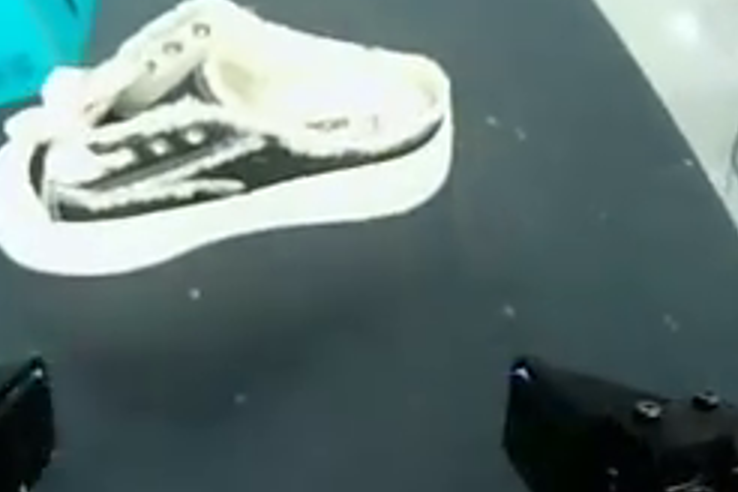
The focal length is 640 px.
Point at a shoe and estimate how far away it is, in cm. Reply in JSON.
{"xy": [229, 124], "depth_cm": 26.8}
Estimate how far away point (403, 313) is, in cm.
28.4
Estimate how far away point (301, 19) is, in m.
0.444
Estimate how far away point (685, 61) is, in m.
1.296
